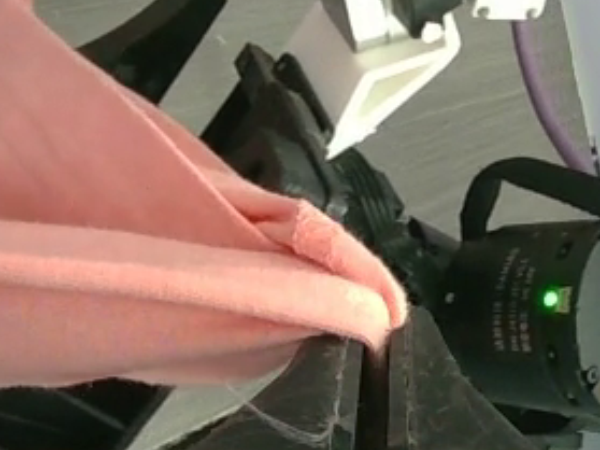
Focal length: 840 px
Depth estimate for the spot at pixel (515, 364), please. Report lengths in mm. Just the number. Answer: 226
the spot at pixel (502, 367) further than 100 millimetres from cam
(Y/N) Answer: Y.
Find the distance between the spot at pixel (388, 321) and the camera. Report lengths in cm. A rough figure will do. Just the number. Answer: 13
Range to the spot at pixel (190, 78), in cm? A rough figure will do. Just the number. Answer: 56
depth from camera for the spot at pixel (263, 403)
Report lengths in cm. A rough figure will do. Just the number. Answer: 10
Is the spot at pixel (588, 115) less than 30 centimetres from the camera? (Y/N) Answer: N.
